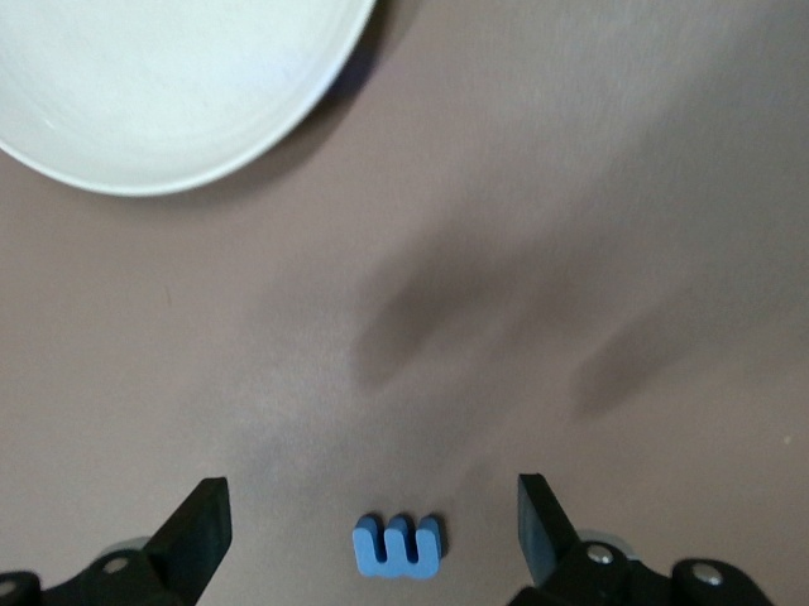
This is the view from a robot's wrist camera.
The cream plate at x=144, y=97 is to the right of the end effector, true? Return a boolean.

False

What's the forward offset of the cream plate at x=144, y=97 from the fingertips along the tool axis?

3.9cm.

